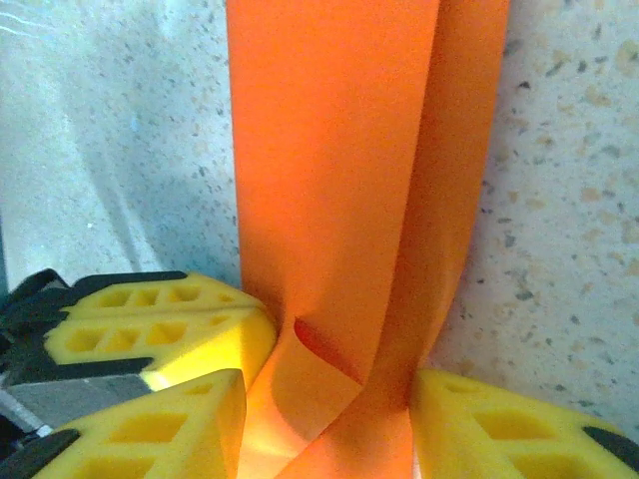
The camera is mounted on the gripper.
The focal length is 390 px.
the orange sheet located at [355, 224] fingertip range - 4.1cm
